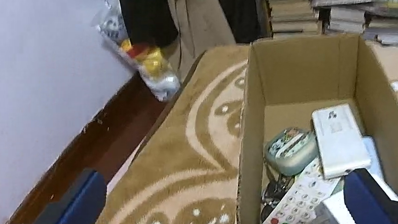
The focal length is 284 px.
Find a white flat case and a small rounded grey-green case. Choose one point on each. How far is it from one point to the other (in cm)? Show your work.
White flat case: at (340, 141), depth ≈ 28.9 cm
Small rounded grey-green case: at (287, 150), depth ≈ 29.8 cm
Offset in the image plane ≈ 5.9 cm
Depth offset = 29.8 - 28.9 = 0.9 cm
Total distance = √(offset in the image plane² + depth offset²) = √(5.9² + 0.9²) = 6.0 cm
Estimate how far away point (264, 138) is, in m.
0.368
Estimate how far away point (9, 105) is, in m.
0.793
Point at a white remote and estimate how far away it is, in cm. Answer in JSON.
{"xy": [298, 203], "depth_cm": 25.4}
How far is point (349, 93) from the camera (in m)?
0.381
